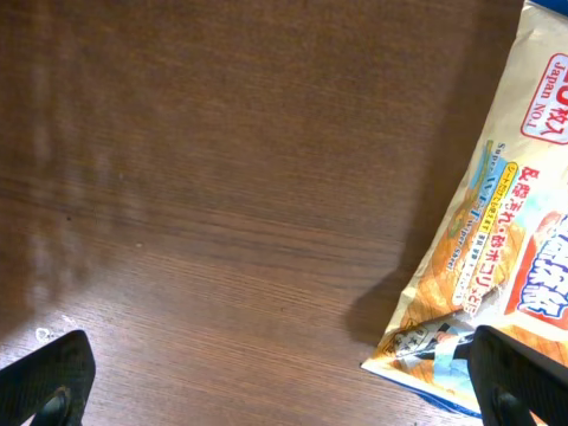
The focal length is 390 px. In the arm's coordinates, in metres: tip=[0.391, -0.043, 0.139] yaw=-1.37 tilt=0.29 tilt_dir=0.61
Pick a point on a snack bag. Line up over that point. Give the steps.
Snack bag: pixel (539, 268)
Going straight down, the gripper lands at: (311, 224)
Gap right in the picture ≈ 0.117 m
Gap up in the picture ≈ -0.011 m
Picture right, in the arm's axes = (cos(yaw), sin(yaw)) = (cos(-1.37), sin(-1.37)) = (0.199, -0.980)
Picture up, in the arm's axes = (-sin(yaw), cos(yaw)) = (0.980, 0.199)
Move = gap right * picture right + gap up * picture up = 0.117 * (0.199, -0.980) + (-0.011) * (0.980, 0.199) = (0.013, -0.117) m
Goal = tip + move = (0.391, -0.043) + (0.013, -0.117) = (0.404, -0.160) m
Length of the move = sqrt(0.013^2 + (-0.117)^2) = 0.118 m
Lined up before moving (within 0.02 m)? 0.118 >= 0.02, so no
